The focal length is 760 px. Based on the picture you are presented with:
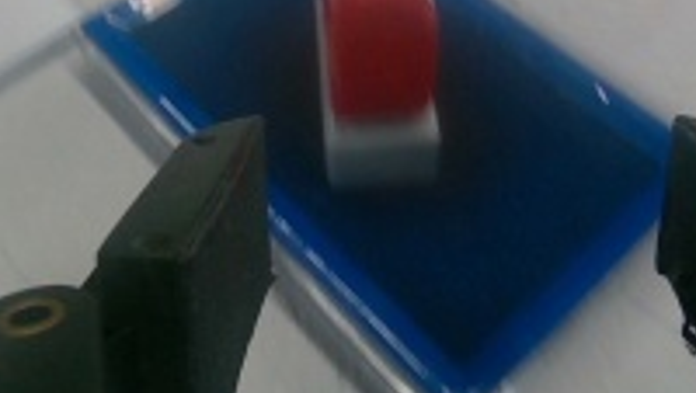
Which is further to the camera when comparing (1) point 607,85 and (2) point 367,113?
(1) point 607,85

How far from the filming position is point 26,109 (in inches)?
7.70

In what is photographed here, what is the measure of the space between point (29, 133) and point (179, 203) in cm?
12.8

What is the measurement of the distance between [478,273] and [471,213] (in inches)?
0.53

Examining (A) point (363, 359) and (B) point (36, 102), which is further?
(B) point (36, 102)

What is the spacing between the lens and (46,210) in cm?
18.1

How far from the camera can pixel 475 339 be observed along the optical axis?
14.8cm

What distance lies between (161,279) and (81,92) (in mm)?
141

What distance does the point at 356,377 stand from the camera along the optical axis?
0.16 m

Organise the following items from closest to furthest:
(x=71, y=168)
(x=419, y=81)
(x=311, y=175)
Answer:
(x=419, y=81), (x=311, y=175), (x=71, y=168)

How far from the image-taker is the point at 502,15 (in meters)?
0.19

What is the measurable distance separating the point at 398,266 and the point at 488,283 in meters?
0.02

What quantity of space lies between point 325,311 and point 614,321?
63mm

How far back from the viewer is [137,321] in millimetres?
73

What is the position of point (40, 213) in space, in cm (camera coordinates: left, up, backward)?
(7.1, -0.4, -18.1)

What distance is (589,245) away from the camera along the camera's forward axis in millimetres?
156

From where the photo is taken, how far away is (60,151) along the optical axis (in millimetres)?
189

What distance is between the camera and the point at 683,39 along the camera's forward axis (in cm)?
20.3

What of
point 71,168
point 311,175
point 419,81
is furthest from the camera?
point 71,168

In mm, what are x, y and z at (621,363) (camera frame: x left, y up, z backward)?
(-58, -35, -159)

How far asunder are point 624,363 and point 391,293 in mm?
53

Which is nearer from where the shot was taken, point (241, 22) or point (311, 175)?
point (311, 175)

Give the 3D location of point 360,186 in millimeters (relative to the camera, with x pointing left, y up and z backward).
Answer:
(-3, 2, -164)
